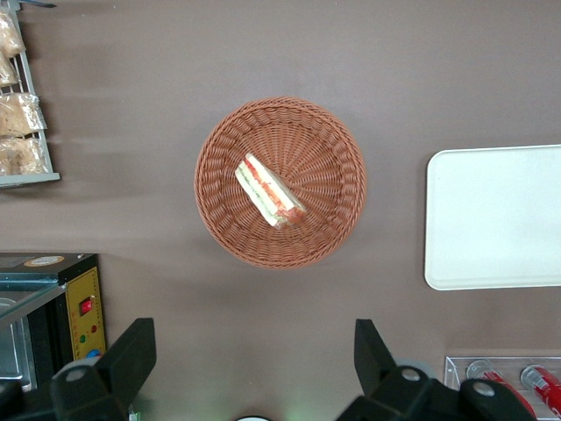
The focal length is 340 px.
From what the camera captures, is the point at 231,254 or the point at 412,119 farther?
the point at 231,254

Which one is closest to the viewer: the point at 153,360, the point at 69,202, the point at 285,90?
the point at 153,360

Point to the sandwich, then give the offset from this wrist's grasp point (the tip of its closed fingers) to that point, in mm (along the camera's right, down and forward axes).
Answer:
(268, 190), offset (-10, -91, 373)

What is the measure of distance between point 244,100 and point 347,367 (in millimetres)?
564

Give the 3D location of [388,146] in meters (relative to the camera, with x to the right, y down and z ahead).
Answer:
(0.192, -0.123, 0.615)

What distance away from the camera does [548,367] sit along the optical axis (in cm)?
67.6

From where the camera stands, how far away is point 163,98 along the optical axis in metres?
0.61

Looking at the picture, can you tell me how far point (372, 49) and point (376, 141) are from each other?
157mm

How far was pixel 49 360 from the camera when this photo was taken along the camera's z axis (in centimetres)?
56.6

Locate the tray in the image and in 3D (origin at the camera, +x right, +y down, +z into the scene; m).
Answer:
(495,215), at (0.396, 0.000, 0.629)

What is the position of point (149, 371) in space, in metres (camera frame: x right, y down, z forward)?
(-0.055, 0.065, 0.140)

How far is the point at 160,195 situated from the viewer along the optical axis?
646 millimetres

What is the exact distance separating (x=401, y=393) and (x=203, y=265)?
1.983 ft

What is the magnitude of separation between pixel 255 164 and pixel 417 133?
29.7 cm

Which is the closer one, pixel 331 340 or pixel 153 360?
pixel 153 360

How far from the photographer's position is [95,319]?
0.65 meters

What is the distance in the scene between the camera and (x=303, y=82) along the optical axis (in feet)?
1.97

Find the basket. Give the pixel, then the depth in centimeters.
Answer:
[333, 149], 60.0 centimeters

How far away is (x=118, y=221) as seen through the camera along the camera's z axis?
658 mm

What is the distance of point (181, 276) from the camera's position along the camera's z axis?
67.3 cm
